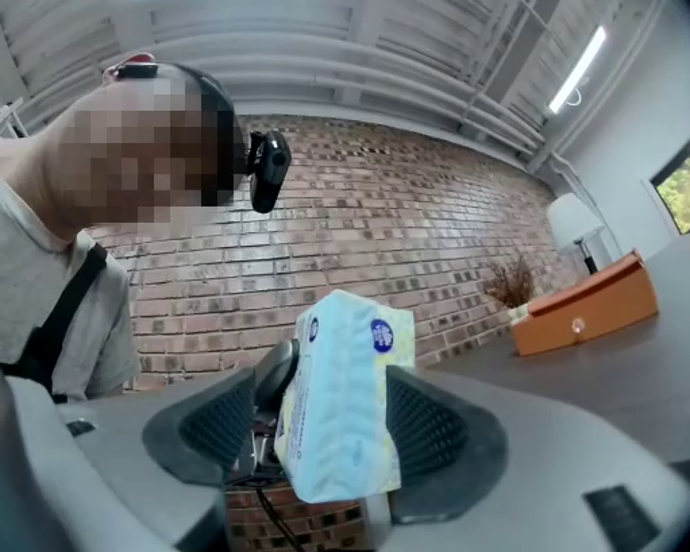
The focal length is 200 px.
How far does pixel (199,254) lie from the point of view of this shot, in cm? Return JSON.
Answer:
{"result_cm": 59}
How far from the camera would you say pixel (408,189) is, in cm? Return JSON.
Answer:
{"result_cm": 103}
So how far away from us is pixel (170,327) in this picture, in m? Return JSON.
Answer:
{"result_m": 0.47}
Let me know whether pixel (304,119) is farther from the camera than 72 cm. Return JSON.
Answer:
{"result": true}
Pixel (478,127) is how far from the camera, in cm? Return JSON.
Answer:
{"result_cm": 160}
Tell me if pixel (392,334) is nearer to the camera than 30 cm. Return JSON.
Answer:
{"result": true}
